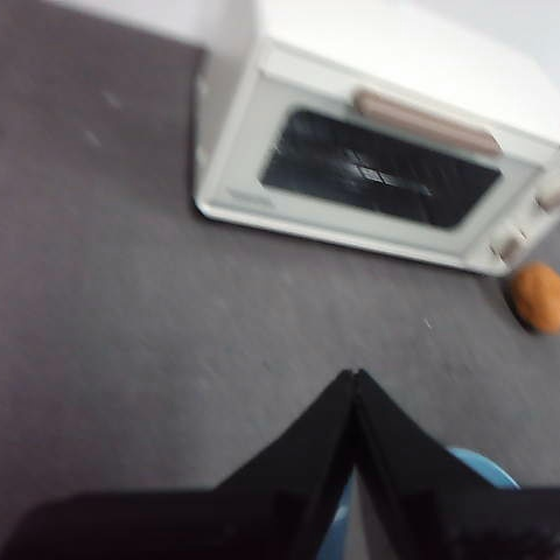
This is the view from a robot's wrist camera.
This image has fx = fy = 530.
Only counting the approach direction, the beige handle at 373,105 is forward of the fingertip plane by 31.7 cm.
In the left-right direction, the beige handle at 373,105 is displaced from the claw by 1.5 cm right.
